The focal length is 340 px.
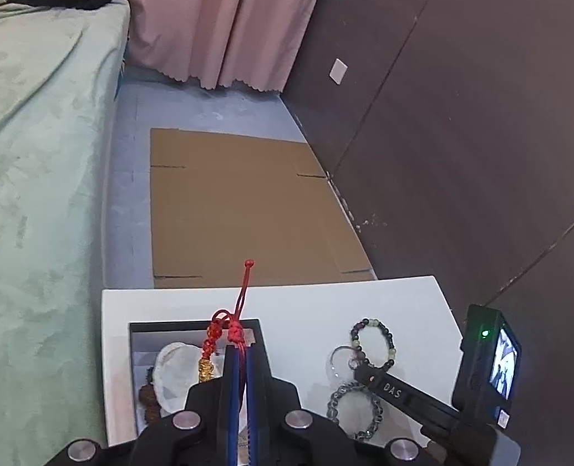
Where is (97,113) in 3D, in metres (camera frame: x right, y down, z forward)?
(-0.314, -0.214, 0.493)

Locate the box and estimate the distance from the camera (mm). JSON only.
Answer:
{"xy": [187, 327], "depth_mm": 246}

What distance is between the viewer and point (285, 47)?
146.4cm

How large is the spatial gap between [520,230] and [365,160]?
2.059 ft

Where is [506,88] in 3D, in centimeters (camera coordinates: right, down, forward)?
(54.7, -36.1, 65.6)

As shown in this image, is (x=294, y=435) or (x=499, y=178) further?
(x=499, y=178)

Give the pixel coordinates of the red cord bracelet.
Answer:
(229,329)

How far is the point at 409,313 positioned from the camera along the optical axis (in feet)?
1.376

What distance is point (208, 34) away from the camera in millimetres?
1298

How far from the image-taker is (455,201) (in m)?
0.832

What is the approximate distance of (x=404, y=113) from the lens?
98.8cm

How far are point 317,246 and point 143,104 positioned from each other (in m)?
0.970

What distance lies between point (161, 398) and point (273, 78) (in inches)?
65.11

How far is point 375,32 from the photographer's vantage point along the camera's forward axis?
1057mm

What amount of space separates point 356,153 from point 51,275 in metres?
1.100

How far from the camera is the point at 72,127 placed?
0.441m

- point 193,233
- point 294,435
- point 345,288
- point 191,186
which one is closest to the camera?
point 294,435

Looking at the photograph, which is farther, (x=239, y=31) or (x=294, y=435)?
(x=239, y=31)

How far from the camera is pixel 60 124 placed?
43.5 centimetres
